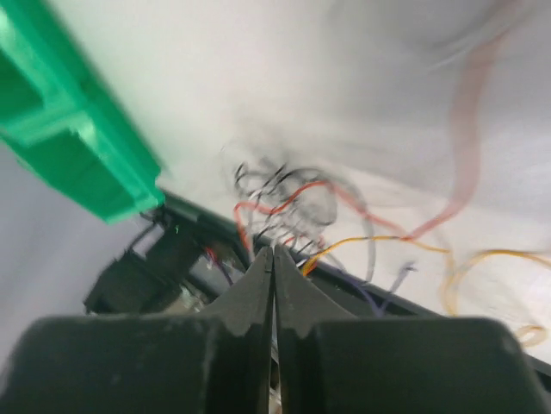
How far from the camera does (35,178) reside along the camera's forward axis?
57.3 centimetres

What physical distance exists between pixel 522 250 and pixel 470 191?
3.9cm

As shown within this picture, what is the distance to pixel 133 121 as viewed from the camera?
0.31 meters

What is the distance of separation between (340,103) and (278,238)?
0.18 m

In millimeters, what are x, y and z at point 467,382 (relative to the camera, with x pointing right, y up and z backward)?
(17, -15, -29)

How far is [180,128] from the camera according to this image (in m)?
0.26

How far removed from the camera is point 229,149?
0.24 meters

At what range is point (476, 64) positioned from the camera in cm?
10.5

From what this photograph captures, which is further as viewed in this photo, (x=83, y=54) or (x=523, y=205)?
(x=83, y=54)

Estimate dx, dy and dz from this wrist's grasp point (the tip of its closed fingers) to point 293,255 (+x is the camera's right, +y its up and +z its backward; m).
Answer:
(0.018, -0.025, -0.177)

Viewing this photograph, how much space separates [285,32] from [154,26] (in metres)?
0.09

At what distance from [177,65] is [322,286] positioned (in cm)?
23.3

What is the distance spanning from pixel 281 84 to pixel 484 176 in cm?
9.8

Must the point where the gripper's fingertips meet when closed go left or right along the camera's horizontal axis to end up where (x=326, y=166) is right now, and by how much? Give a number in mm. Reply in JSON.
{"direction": "right", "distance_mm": 30}

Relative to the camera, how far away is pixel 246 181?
0.26m

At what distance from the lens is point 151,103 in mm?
259

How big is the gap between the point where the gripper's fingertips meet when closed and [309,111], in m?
0.07

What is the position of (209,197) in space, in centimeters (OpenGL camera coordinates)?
(-6.8, 1.5, -34.2)

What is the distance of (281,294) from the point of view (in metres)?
0.09

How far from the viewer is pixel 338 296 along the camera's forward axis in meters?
0.33

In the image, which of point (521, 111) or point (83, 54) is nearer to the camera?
point (521, 111)

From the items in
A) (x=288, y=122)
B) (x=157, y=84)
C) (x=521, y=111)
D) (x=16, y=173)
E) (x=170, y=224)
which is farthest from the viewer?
(x=16, y=173)

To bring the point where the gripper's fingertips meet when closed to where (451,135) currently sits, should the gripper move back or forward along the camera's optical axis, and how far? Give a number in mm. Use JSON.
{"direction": "back", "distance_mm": 21}

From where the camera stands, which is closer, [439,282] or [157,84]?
[439,282]

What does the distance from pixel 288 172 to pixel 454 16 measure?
131 millimetres

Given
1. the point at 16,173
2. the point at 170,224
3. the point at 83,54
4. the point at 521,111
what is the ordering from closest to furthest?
the point at 521,111
the point at 83,54
the point at 170,224
the point at 16,173

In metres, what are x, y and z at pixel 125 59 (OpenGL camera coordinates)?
(-0.106, 0.106, -0.233)
